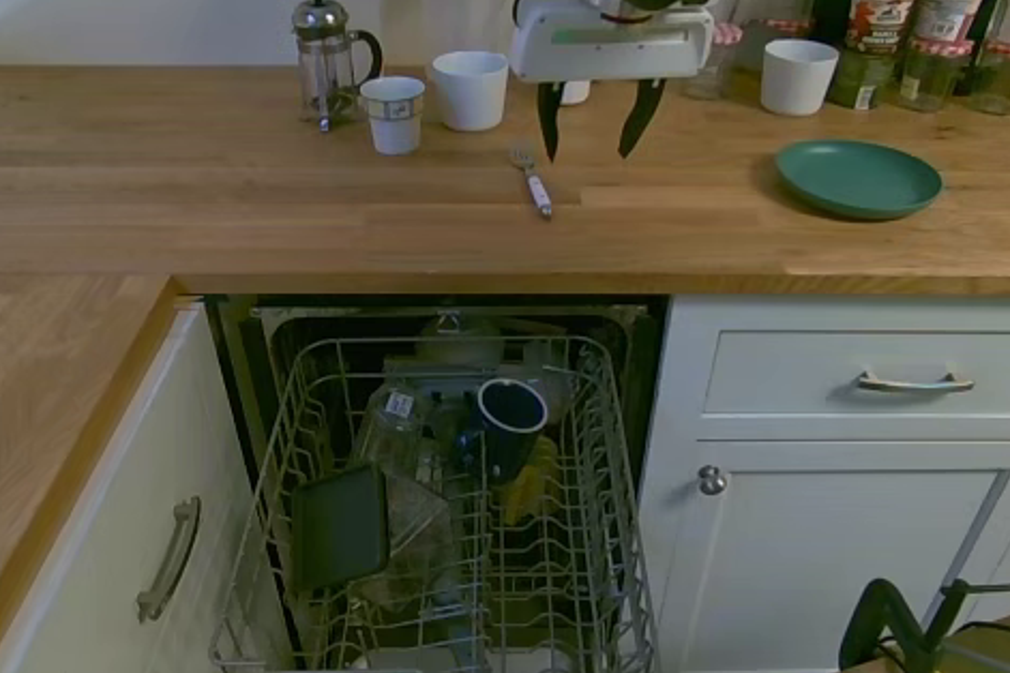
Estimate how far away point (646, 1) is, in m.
0.636
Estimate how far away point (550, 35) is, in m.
0.782
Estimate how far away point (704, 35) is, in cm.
81.9
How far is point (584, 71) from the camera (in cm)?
81.8
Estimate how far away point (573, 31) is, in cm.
78.7
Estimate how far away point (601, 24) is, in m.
0.787
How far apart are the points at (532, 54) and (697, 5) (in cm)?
15.8
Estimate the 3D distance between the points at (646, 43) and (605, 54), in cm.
4.1
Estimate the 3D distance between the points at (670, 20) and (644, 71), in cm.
5.7
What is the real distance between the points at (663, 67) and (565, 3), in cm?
13.1
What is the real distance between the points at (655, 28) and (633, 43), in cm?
2.4
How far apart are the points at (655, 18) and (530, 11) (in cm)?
12.1
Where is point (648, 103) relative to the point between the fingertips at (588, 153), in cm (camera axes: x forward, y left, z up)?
-4.2, -5.7, 4.1
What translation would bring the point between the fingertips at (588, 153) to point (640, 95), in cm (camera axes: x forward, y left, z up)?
-4.6, -4.7, 4.8
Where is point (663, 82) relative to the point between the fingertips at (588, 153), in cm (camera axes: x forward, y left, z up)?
-5.6, -6.9, 5.8
